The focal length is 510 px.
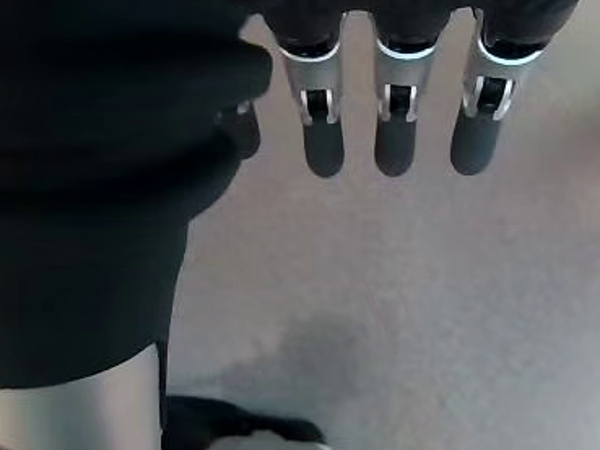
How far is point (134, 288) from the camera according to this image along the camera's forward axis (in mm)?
77

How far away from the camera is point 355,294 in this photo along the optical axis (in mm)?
582

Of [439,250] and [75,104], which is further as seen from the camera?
[439,250]

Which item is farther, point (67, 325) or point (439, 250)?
point (439, 250)

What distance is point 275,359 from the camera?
55.3 centimetres

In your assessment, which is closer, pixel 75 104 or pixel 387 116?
pixel 75 104

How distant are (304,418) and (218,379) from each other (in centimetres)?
10.1

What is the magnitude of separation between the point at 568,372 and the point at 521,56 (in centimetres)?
56.5

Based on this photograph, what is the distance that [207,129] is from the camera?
0.246 ft

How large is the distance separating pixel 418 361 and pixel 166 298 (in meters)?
0.527

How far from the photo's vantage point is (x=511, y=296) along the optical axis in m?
0.598

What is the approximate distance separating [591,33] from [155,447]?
82.2 centimetres

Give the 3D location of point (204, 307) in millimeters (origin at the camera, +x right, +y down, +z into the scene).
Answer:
(-104, 91, 563)

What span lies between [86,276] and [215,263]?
1.675 ft

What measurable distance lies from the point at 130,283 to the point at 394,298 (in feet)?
1.742

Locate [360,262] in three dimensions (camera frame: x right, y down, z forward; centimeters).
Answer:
(7.0, 4.4, 59.3)

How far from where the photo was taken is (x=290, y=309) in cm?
57.0

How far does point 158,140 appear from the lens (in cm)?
7.0

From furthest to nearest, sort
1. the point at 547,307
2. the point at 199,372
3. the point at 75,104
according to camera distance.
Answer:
the point at 547,307 > the point at 199,372 > the point at 75,104

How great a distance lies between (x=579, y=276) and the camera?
61.3 cm

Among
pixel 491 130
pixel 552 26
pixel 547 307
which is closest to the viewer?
pixel 552 26

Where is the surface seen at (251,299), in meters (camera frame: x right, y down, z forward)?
(-0.054, 0.084, 0.570)

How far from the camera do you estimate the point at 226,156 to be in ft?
0.261
